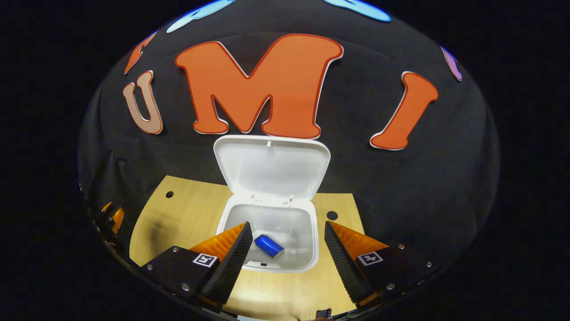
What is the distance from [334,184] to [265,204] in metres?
0.364

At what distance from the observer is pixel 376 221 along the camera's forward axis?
623 millimetres

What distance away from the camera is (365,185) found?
56.5cm

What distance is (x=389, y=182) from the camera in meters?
0.503

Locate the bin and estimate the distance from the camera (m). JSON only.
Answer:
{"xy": [314, 236], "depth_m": 0.241}

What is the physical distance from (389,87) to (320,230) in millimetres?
591

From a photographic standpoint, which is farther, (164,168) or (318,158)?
(164,168)

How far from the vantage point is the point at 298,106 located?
0.925ft

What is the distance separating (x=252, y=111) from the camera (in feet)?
0.963

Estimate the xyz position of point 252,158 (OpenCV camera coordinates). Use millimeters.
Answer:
(-53, -10, 220)

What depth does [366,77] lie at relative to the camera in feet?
0.697

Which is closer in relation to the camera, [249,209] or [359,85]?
[359,85]

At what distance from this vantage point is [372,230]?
2.163 ft

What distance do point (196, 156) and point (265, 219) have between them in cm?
36.0

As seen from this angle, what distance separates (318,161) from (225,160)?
0.151 meters

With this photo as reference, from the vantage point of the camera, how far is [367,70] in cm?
19.8

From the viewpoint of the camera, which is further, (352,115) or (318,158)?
(352,115)

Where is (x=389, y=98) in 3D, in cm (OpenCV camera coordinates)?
(24.4, -17.6, 23.6)
